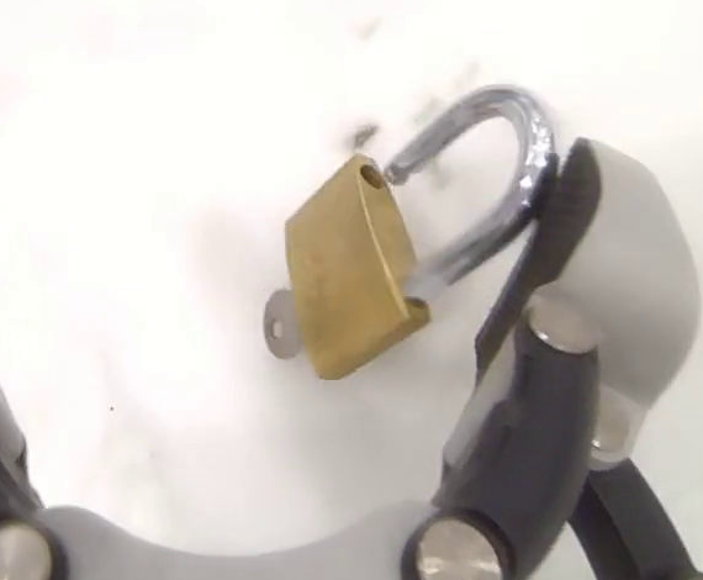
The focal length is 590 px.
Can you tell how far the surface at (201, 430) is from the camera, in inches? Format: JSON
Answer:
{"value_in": 7.2}
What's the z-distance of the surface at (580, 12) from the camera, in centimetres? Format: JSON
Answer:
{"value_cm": 14.6}
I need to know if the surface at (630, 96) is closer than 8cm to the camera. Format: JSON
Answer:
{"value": false}
